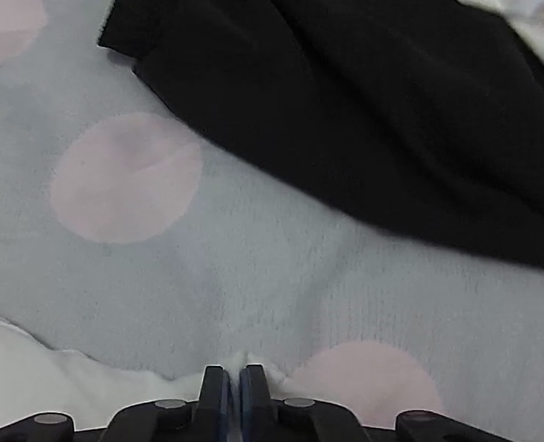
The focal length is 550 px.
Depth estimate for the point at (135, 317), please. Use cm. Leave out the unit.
20.5
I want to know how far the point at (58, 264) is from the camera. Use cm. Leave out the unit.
21.4
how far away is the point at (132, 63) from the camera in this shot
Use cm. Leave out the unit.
27.2
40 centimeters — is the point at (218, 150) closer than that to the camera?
yes
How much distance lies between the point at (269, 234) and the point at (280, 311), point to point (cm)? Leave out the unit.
3.3
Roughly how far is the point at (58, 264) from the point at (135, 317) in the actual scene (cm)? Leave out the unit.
4.1
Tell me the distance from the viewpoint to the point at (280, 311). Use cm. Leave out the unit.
20.9
